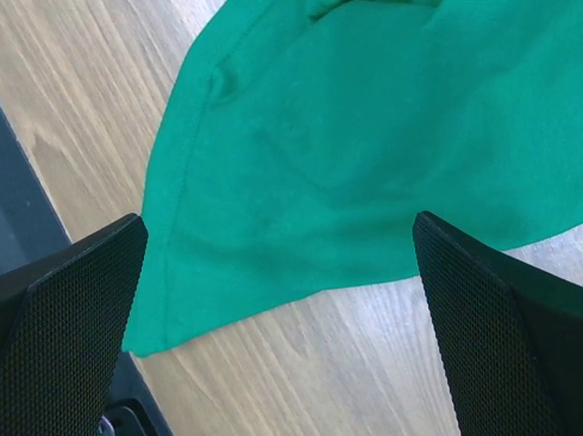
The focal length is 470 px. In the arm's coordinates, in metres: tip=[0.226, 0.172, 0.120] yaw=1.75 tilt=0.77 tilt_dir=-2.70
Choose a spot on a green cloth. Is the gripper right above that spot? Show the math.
Green cloth: pixel (446, 46)
Spot straight below the gripper: (321, 183)
Offset right in the picture ≈ 0.052 m
Offset up in the picture ≈ 0.057 m
Picture right, in the arm's axes = (cos(yaw), sin(yaw)) = (cos(1.75), sin(1.75)) = (-0.178, 0.984)
Picture up, in the arm's axes = (-sin(yaw), cos(yaw)) = (-0.984, -0.178)
Move = offset right * picture right + offset up * picture up = 0.052 * (-0.178, 0.984) + 0.057 * (-0.984, -0.178) = (-0.065, 0.041) m
New position = tip + move = (0.226, 0.172) + (-0.065, 0.041) = (0.161, 0.213) m
Length of the move = sqrt((-0.065)^2 + 0.041^2) = 0.077 m
Lined up (within 0.02 m)? 0.077 >= 0.02, so no
